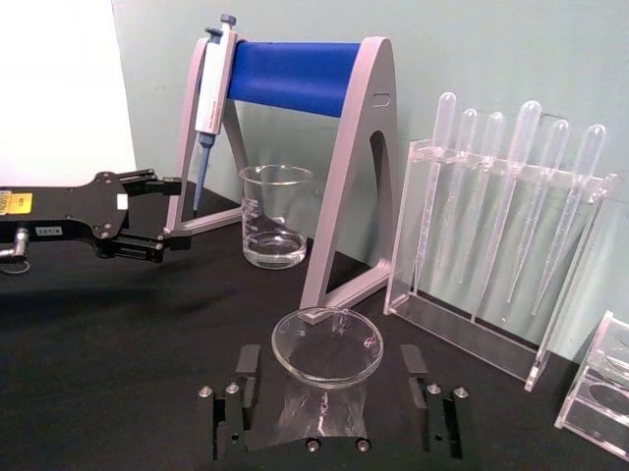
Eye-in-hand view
(1) nearer the camera? the spot at pixel (x=198, y=244) or the spot at pixel (x=141, y=16)
Solution: spot at pixel (x=198, y=244)
(2) Find the distance between the spot at pixel (x=370, y=211) and the camera. Use cm. Just the number.
Solution: 51.0
(3) Estimate the true distance between the spot at pixel (x=370, y=211) and the spot at pixel (x=442, y=192). Use cm. Just the number.
Solution: 11.9
(4) How much farther from the viewer is the spot at pixel (x=37, y=264) than the spot at pixel (x=334, y=179), in cm? Just the number.
Solution: 12.2
(5) In this image, is the spot at pixel (x=442, y=192) over 20 cm away from the camera? Write 1 for yes and 0 for no.
Solution: 1
